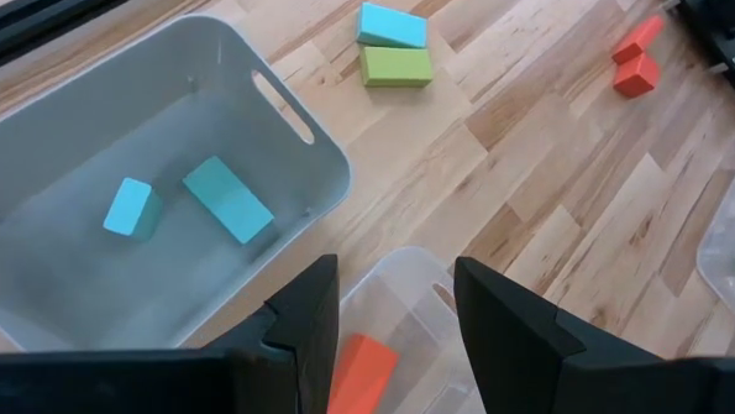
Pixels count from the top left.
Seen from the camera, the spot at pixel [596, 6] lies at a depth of 18.3 inches.
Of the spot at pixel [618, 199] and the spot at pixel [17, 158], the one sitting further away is the spot at pixel [618, 199].
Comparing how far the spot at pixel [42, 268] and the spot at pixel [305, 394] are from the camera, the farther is the spot at pixel [42, 268].
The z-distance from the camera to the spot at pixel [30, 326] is 8.8 inches.
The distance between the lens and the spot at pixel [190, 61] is 10.2 inches.
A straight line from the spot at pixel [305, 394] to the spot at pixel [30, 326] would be 9.4 inches long.
